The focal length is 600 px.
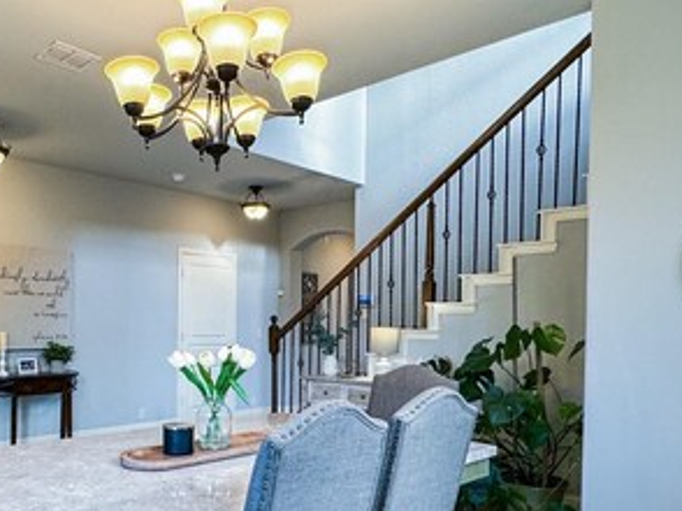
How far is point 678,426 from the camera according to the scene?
2.86 meters

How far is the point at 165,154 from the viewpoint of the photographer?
513 centimetres

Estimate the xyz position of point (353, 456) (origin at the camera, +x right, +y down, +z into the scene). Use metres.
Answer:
(0.02, 0.48, 1.40)

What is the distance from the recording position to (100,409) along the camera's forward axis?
5405mm

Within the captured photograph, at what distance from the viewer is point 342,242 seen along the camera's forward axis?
800 cm

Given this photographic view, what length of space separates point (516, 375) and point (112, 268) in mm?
3802

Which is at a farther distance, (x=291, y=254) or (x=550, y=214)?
(x=291, y=254)

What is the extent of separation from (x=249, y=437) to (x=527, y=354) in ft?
7.51

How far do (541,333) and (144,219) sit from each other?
4054 mm

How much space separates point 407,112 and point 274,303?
282 centimetres

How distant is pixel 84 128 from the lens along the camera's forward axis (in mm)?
4319

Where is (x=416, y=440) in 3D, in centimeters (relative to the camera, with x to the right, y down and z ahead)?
(18, 51, 166)

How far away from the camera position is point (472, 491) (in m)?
3.23

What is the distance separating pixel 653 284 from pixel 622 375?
1.35 feet

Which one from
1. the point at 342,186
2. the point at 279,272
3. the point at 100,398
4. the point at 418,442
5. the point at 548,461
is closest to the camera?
the point at 418,442

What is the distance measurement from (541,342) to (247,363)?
6.86 ft

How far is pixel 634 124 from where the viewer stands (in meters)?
3.11

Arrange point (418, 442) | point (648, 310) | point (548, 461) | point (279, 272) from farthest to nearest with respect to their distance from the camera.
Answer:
point (279, 272)
point (548, 461)
point (648, 310)
point (418, 442)

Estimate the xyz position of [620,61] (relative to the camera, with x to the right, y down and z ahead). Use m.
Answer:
(1.15, -0.81, 3.16)

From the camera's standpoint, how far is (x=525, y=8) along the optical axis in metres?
3.15

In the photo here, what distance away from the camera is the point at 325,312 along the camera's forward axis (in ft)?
21.7

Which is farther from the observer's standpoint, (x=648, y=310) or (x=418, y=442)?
(x=648, y=310)

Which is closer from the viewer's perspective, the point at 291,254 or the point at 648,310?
the point at 648,310
